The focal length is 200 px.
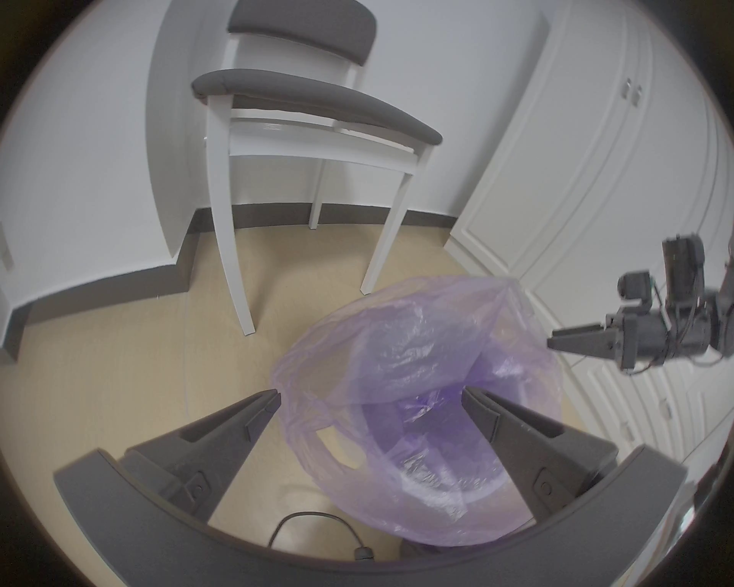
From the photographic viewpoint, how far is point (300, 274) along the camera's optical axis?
1.842 feet

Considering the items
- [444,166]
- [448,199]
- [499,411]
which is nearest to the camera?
[499,411]

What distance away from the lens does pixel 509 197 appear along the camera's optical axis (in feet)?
2.075

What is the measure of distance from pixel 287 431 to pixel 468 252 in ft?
3.128

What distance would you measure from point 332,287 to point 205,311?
0.339 metres

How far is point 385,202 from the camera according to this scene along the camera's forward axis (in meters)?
0.866

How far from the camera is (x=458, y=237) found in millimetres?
882

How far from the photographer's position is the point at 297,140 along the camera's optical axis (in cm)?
19.3

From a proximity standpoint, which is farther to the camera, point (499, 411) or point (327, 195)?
point (327, 195)

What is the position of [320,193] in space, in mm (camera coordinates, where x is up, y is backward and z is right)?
(358, -644, -160)

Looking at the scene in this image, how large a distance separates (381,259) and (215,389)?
46.7 cm

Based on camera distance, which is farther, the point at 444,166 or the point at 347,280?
the point at 444,166

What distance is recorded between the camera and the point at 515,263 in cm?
66.9

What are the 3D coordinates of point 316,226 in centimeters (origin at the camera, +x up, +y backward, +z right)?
(27.0, -74.3, -19.5)

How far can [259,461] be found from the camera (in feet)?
0.798

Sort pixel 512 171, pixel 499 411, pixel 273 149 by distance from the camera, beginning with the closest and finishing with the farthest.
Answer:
pixel 499 411
pixel 273 149
pixel 512 171

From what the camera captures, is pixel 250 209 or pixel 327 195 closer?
pixel 250 209

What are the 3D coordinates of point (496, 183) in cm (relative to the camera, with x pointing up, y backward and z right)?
(46.1, -65.7, 53.8)

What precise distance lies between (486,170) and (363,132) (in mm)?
600

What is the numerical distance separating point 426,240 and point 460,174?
43.4cm

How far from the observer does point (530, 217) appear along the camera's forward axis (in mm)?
579

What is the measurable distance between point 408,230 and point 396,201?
64.2 centimetres

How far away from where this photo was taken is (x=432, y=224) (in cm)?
113.9
